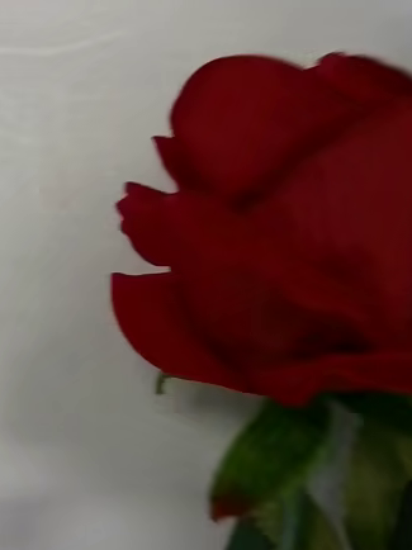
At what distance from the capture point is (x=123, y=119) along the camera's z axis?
141 mm

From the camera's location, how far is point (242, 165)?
0.426ft

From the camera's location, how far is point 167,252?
0.13 meters

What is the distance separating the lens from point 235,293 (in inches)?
4.86

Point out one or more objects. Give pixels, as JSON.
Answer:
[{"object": "red flower", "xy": [308, 237]}]

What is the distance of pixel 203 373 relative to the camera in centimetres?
12.5

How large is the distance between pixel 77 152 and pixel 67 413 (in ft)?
0.24

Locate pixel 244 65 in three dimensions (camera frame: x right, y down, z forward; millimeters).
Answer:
(11, -60, 139)

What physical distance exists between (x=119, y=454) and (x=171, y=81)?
107 millimetres

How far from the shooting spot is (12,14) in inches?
5.43

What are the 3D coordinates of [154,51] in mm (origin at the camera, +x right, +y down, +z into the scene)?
(-15, -66, 142)

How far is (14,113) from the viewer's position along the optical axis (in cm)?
13.7

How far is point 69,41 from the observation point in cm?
14.0

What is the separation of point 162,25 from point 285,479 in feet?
0.43

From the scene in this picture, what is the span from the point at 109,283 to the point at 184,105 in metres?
0.06
